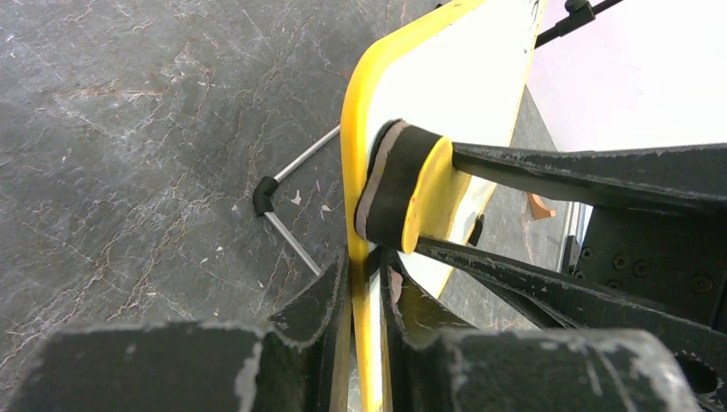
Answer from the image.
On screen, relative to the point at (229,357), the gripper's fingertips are higher.
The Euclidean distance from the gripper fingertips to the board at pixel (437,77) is 7.2 centimetres.
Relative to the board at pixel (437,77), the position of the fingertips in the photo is lower.
